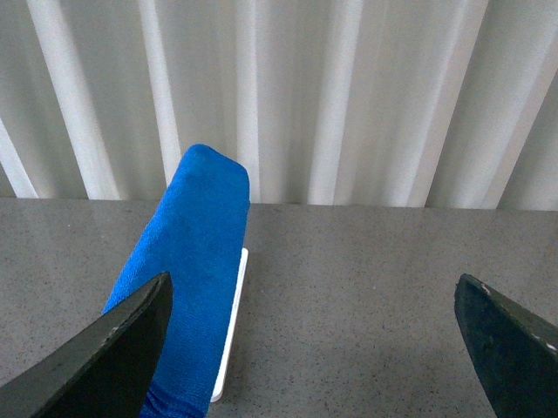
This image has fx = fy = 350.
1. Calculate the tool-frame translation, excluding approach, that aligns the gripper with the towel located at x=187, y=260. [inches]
3.4 inches left and 4.4 inches down.
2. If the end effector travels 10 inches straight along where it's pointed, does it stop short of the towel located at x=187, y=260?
No.
